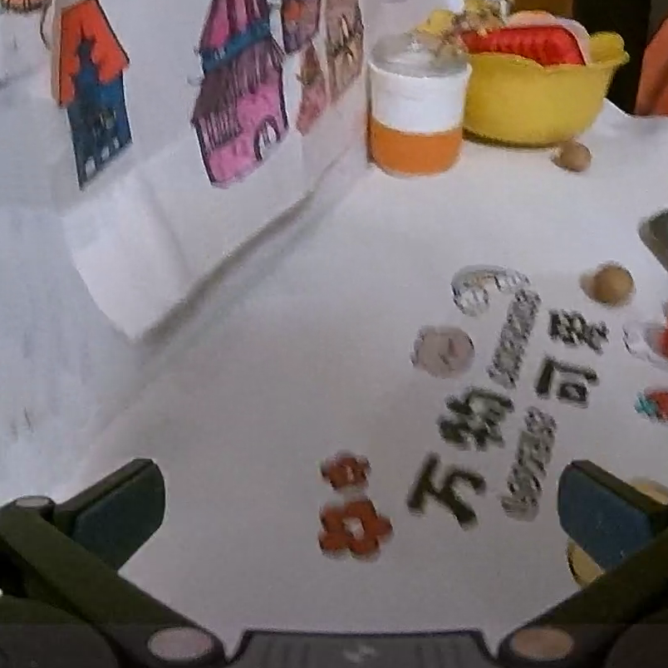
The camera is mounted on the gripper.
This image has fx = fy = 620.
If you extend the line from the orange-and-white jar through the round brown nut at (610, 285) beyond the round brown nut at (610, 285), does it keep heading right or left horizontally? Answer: Right.
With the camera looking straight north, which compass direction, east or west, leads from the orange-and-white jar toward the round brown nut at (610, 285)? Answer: East.
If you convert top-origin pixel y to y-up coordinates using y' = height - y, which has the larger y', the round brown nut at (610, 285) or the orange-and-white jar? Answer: The orange-and-white jar.
